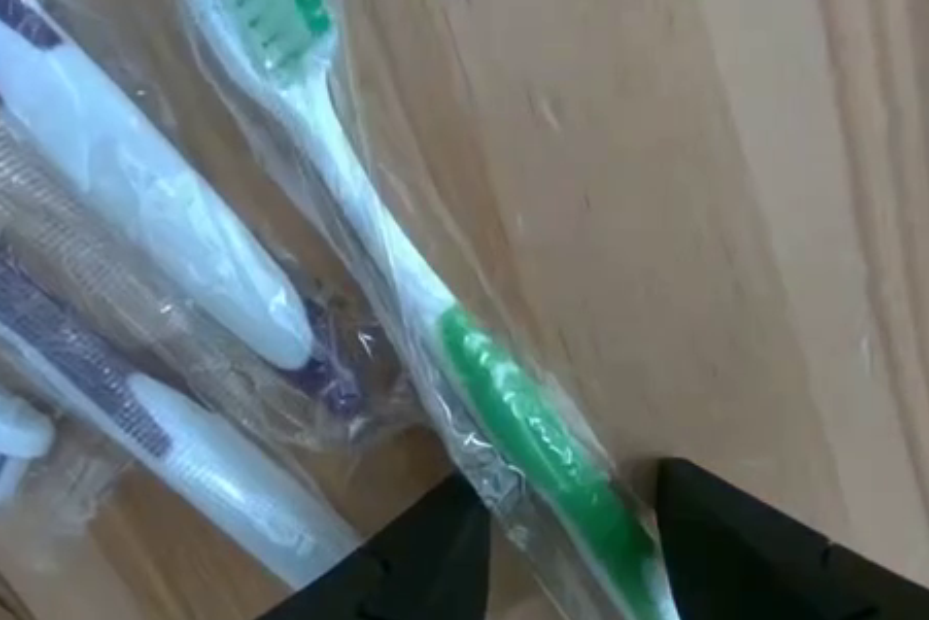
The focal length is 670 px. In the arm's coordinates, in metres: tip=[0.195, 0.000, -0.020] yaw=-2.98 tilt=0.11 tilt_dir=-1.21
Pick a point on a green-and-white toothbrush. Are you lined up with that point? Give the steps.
Green-and-white toothbrush: at (511, 400)
Going straight down, the gripper lands at: (589, 482)
Gap right in the image ≈ -0.013 m
Gap up in the image ≈ 0.016 m
Image right, in the arm's axes = (cos(yaw), sin(yaw)) = (cos(-2.98), sin(-2.98)) = (-0.987, -0.161)
Image up, in the arm's axes = (-sin(yaw), cos(yaw)) = (0.161, -0.987)
Move = gap right × image right + gap up × image up = -0.013 × (-0.987, -0.161) + 0.016 × (0.161, -0.987) = (0.015, -0.014) m
Target = tip + move = (0.195, 0.000) + (0.015, -0.014) = (0.210, -0.014) m
Length of the move = √(0.015² + (-0.014)²) = 0.021 m
Lined up (within 0.02 m)? 0.021 ≥ 0.02, so no
